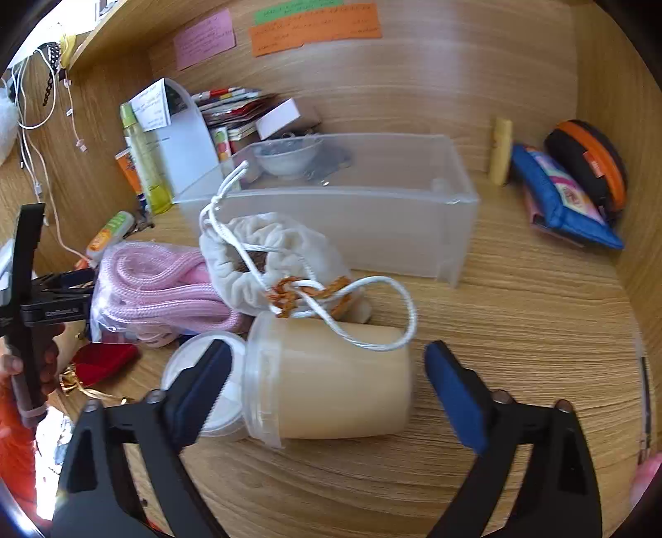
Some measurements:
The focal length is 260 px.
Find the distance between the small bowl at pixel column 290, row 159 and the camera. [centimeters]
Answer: 31.9 centimeters
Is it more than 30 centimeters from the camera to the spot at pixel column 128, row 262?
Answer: No
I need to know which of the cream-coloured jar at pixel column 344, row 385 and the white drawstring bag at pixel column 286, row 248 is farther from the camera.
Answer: The white drawstring bag
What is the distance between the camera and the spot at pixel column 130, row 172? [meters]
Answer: 0.358 meters
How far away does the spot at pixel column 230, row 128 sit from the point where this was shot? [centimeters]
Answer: 30.9 centimeters
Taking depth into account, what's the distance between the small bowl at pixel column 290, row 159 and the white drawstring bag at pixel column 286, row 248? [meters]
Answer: 0.250 meters
